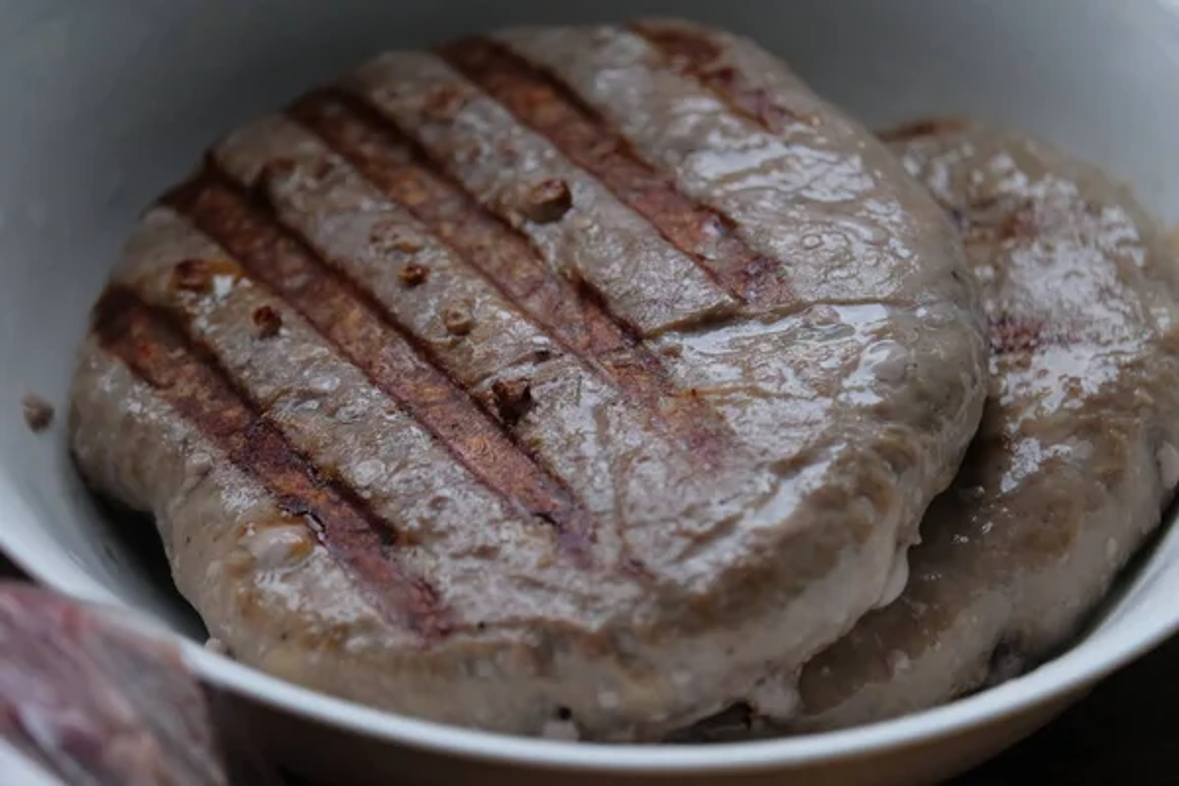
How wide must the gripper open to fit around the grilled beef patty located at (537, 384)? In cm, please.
10 centimetres

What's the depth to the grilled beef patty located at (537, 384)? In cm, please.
24 centimetres

